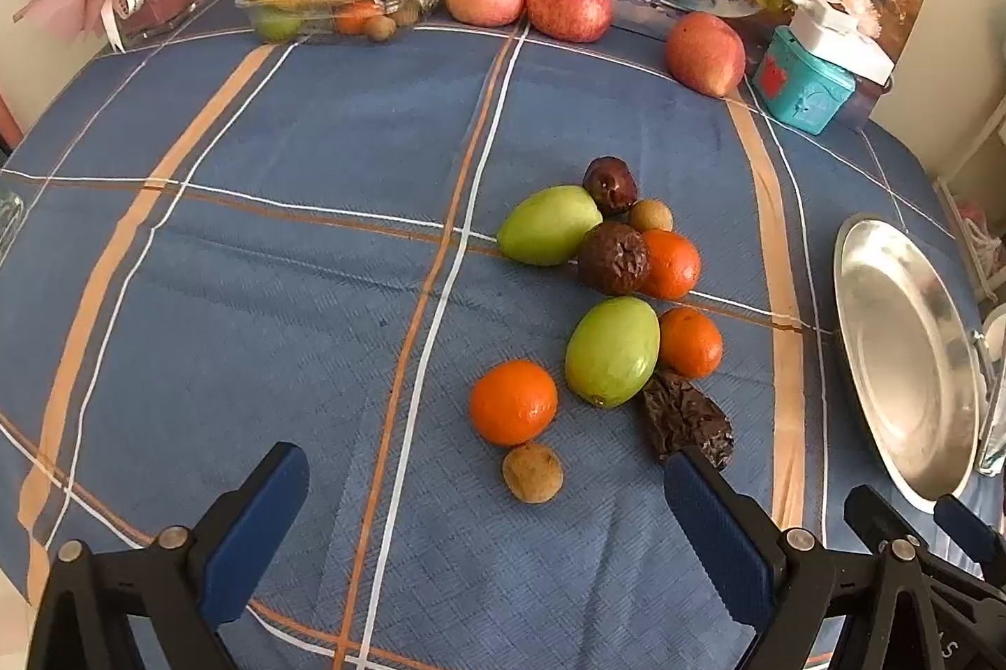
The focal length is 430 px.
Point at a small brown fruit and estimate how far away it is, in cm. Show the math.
Pixel: (531, 467)
Opposite edges: (507, 486), (558, 460)
Apparent span = sqrt((558 - 507)^2 + (486 - 460)^2) = 57 px
Real span ≈ 2.3 cm
Distance = focal length * real span / apparent span = 430 * 2.3 / 57 = 17.4 cm
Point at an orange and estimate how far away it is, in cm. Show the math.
Pixel: (512, 403)
Opposite edges: (481, 434), (545, 370)
Apparent span = sqrt((545 - 481)^2 + (434 - 370)^2) = 91 px
Real span ≈ 3.6 cm
Distance = focal length * real span / apparent span = 430 * 3.6 / 91 = 17.0 cm
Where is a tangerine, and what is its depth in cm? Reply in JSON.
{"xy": [675, 259], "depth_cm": 19.4}
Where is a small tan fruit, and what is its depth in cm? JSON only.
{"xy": [648, 214], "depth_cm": 21.8}
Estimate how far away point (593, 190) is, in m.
0.204
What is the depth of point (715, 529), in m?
0.076
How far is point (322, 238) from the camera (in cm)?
22.1
